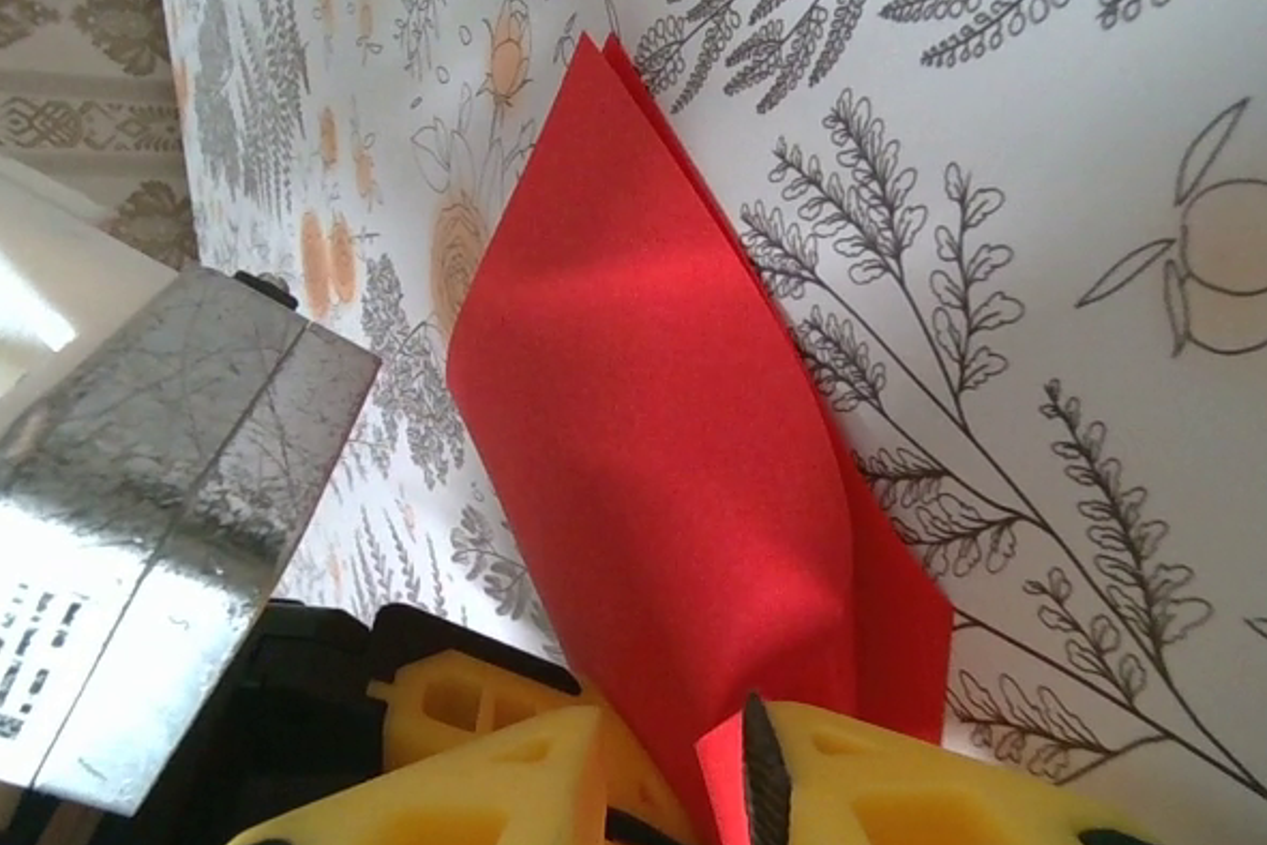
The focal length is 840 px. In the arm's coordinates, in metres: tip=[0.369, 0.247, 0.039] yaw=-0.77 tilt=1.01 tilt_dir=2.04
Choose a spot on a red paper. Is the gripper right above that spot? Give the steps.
Red paper: at (714, 556)
Going straight down, the gripper lands at: (839, 681)
Offset right in the image ≈ -0.024 m
Offset up in the image ≈ 0.010 m
Image right, in the arm's axes = (cos(yaw), sin(yaw)) = (cos(-0.77), sin(-0.77)) = (0.718, -0.696)
Image up, in the arm's axes = (-sin(yaw), cos(yaw)) = (0.696, 0.718)
Move = offset right * image right + offset up * image up = -0.024 * (0.718, -0.696) + 0.010 * (0.696, 0.718) = (-0.010, 0.024) m
Goal = tip + move = (0.369, 0.247) + (-0.010, 0.024) = (0.359, 0.271) m
Distance to move = sqrt((-0.010)^2 + 0.024^2) = 0.026 m
Lined up (within 0.02 m)? 0.026 >= 0.02, so no
